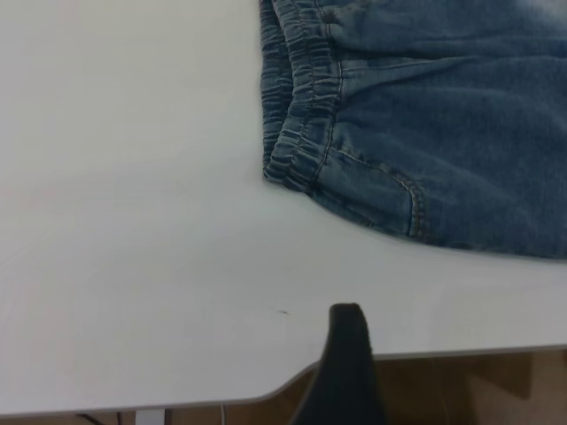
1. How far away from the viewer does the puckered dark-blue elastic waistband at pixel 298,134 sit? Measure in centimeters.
46.2 cm
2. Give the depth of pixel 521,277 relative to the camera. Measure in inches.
16.6 in
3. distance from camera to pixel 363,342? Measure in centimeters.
10.5 cm
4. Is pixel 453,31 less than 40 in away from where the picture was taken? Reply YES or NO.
YES
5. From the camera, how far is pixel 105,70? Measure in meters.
0.517 m
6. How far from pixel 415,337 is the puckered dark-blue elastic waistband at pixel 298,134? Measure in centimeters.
19.2 cm
